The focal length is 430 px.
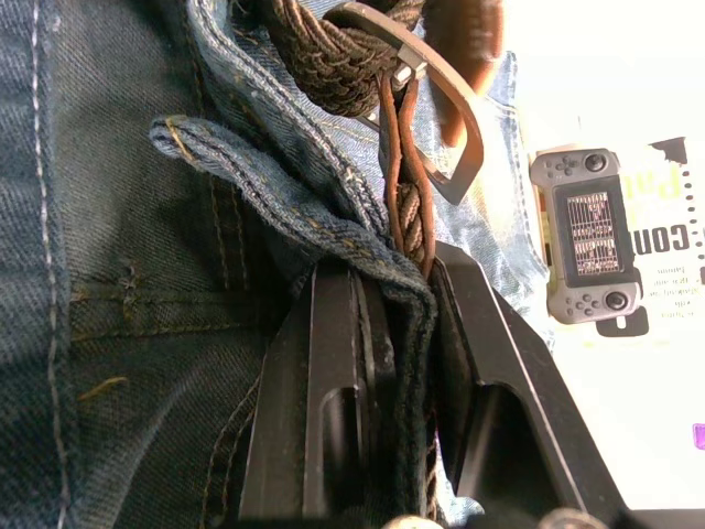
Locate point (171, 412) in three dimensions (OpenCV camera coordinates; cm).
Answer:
(-3.4, 2.9, 8.3)

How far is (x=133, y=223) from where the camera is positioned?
9.1 cm

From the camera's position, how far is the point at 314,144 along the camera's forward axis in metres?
0.075

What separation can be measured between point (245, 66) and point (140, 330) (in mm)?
53

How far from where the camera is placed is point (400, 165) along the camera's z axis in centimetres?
7.9

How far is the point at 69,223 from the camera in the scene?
79 millimetres

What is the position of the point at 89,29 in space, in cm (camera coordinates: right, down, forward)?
(-5.7, -5.1, 9.4)

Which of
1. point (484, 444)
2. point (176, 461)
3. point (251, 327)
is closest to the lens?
point (484, 444)

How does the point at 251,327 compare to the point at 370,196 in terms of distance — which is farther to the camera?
the point at 251,327

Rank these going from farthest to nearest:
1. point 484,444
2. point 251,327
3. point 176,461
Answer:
point 251,327
point 176,461
point 484,444

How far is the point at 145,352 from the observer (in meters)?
0.084

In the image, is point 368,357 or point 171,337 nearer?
point 368,357

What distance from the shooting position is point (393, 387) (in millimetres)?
64

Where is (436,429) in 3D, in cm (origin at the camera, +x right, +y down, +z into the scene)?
(1.3, 2.6, 6.8)

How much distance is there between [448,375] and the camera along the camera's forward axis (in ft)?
0.209

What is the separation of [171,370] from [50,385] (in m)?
0.021

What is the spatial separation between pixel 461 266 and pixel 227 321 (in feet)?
0.186

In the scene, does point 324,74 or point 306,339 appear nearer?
point 306,339

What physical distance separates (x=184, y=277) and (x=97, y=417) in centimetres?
3.3

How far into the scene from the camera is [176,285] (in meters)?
0.094

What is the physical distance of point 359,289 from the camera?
71 mm

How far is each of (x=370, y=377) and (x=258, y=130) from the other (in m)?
0.050

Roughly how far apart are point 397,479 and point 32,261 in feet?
0.230
